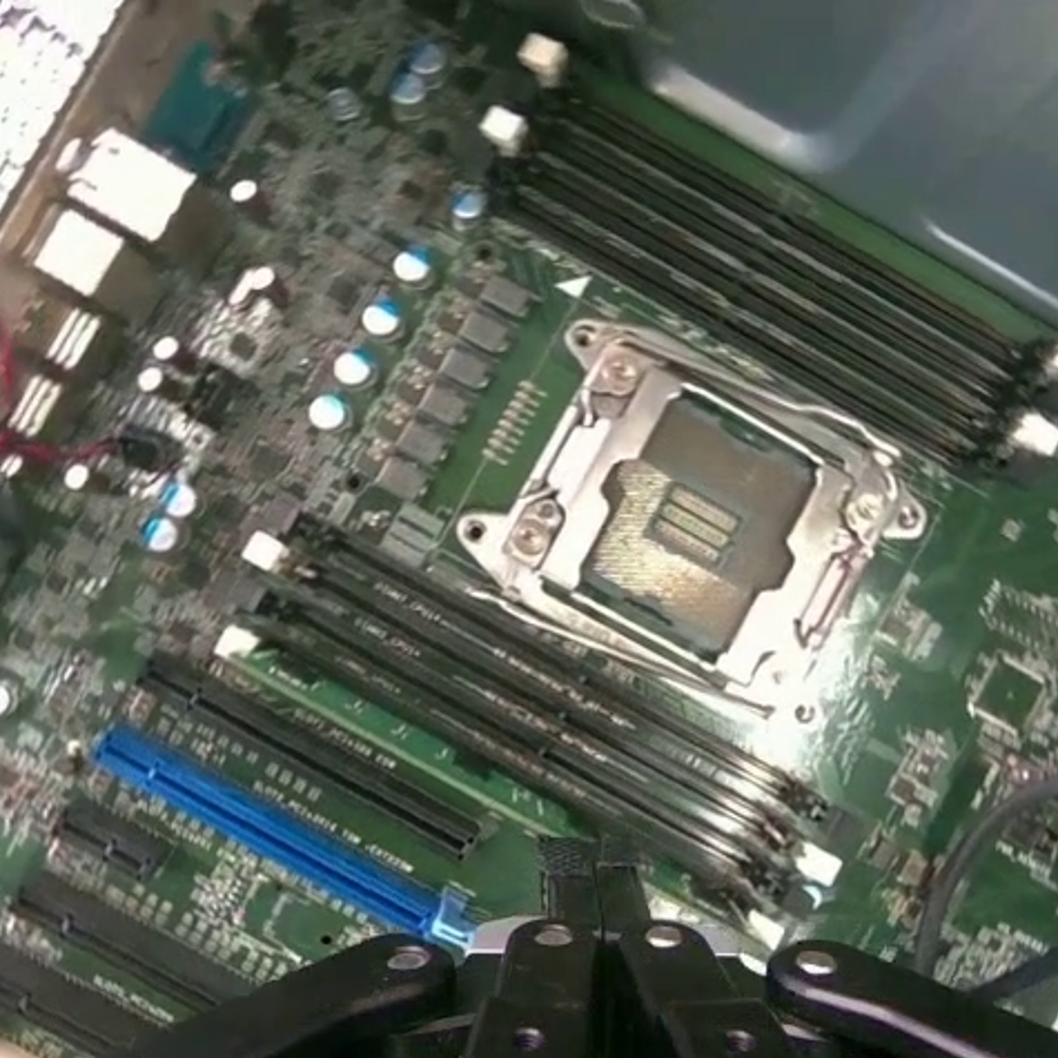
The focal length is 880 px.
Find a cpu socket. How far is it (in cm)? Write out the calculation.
Location: (698, 517)
Opposite edges: (629, 661), (754, 381)
Size in pixels = sqrt((754 - 629)**2 + (661 - 381)**2) = 307 px
Physical size ~ 7.6 cm
Distance from the camera = focal length * physical size / size in pixels = 880 * 7.6 / 307 = 21.8 cm
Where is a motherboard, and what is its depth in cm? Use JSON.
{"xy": [580, 488], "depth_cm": 21.3}
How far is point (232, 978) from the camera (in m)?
0.21
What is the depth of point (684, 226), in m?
0.22
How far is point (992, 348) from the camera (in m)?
0.22
